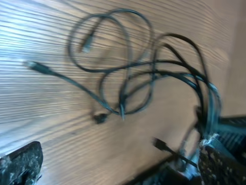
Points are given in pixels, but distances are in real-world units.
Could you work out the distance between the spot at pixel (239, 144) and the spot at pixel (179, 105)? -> A string stretched from the spot at pixel (239, 144) to the spot at pixel (179, 105) would measure 0.320 meters.
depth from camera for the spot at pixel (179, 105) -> The depth of the spot at pixel (179, 105) is 0.528 meters.
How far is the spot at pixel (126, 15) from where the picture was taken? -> The distance from the camera to the spot at pixel (126, 15) comes out to 0.310 meters.
